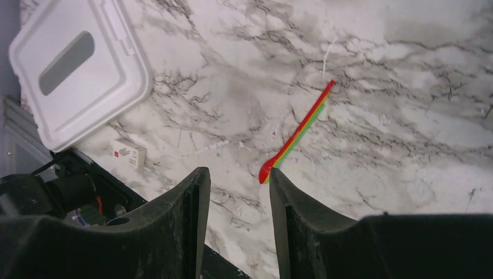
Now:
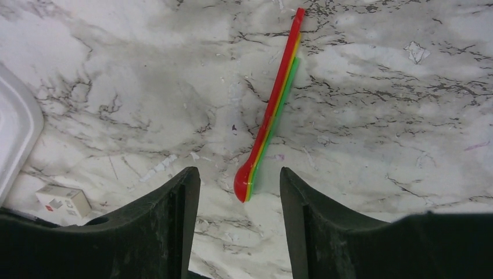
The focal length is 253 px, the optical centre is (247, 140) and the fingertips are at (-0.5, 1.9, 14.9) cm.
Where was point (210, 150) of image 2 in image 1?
[253, 143]
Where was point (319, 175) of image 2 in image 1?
[315, 178]
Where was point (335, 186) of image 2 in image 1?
[323, 188]
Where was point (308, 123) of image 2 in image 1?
[319, 142]
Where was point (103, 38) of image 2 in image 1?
[218, 60]
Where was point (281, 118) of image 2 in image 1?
[304, 135]
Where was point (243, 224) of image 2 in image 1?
[253, 203]
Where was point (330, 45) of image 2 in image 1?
[342, 102]
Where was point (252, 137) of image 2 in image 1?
[283, 142]
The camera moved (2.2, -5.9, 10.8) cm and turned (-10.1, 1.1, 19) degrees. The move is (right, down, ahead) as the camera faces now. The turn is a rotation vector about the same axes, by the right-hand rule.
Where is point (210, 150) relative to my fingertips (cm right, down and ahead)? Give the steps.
In image 1: (253, 143)
Lens distortion: small
With the camera's turn undone = (253, 143) rotated by (10.1, -1.1, -19) degrees = (242, 97)
Parallax in y = 97 - 150 = -53 px
Pixels from centre = 97 - 140 = -43 px
Depth = (focal length * move down - pixels from centre * move ahead) / parallax = (253 * (-5.9) - (-43) * 10.8) / (-53) = (-1492.7 - (-464.4)) / (-53) = -1028.3 / (-53) = 19.4 cm
Right of the camera = (x - centre x) * depth / focal length = (210 - 247) * 19.4 / 253 = -2.8 cm
Down from the camera = (y - centre y) * depth / focal length = (150 - 140) * 19.4 / 253 = 0.8 cm
From the fingertips = (right, down, depth) - fingertips = (-2.8, 0.8, 19.4) - (-0.5, 1.9, 14.9) = (-2.3, -1.1, 4.5) cm
Would closing now pinch that exact spot? no
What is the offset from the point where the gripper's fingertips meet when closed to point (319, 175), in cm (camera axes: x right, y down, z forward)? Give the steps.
In image 1: (315, 178)
Lens distortion: small
With the camera's turn undone = (315, 178) rotated by (10.1, -1.1, -19) degrees = (311, 111)
Parallax in y = 111 - 175 = -64 px
Pixels from centre = 111 - 140 = -29 px
Depth = (focal length * move down - pixels from centre * move ahead) / parallax = (253 * (-5.9) - (-29) * 10.8) / (-64) = (-1492.7 - (-313.2)) / (-64) = -1179.5 / (-64) = 18.4 cm
Right of the camera = (x - centre x) * depth / focal length = (319 - 247) * 18.4 / 253 = 5.2 cm
Down from the camera = (y - centre y) * depth / focal length = (175 - 140) * 18.4 / 253 = 2.5 cm
From the fingertips = (right, down, depth) - fingertips = (5.2, 2.5, 18.4) - (-0.5, 1.9, 14.9) = (5.7, 0.6, 3.5) cm
Would closing now pinch that exact spot? no
